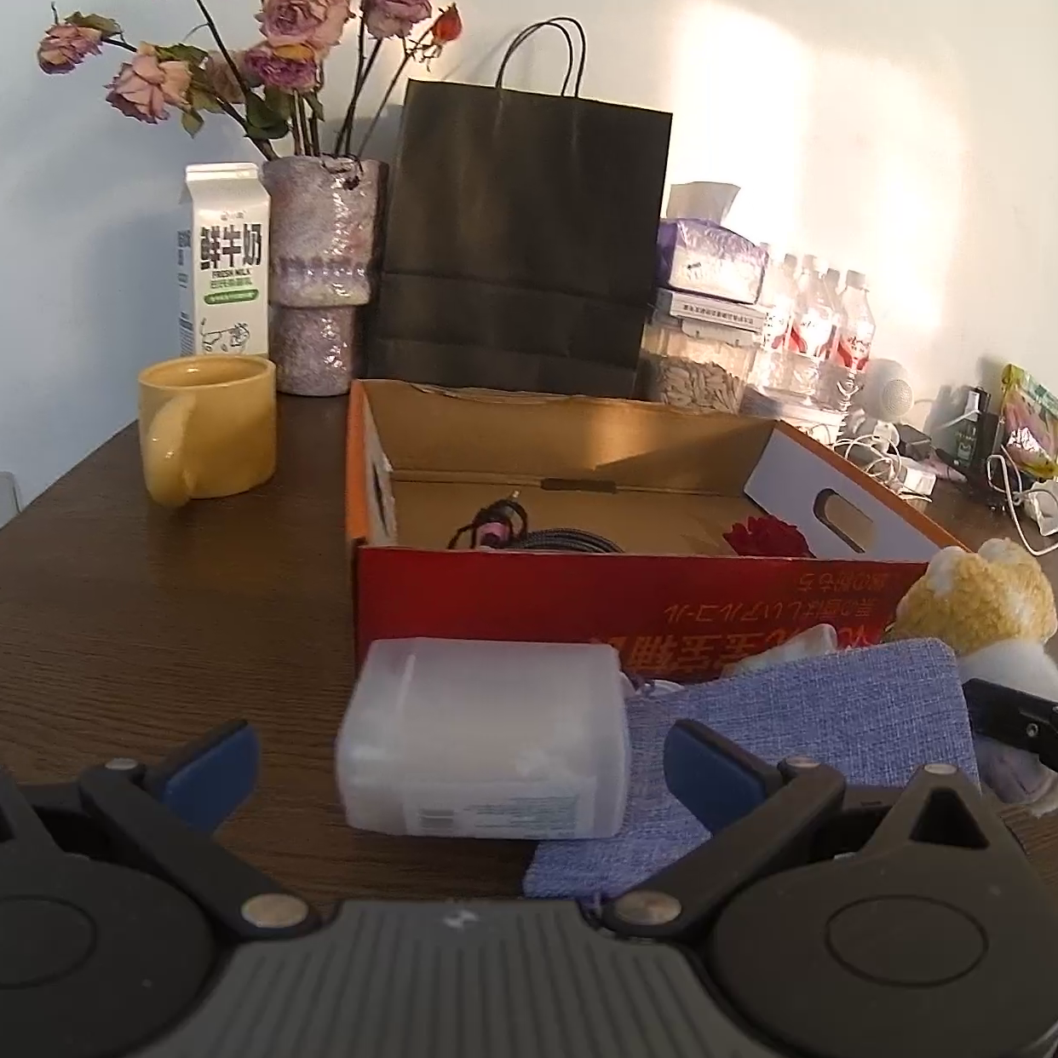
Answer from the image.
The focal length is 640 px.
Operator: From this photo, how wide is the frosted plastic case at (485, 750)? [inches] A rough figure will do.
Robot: 3 inches
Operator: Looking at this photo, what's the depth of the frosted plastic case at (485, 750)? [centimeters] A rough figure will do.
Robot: 17 centimeters
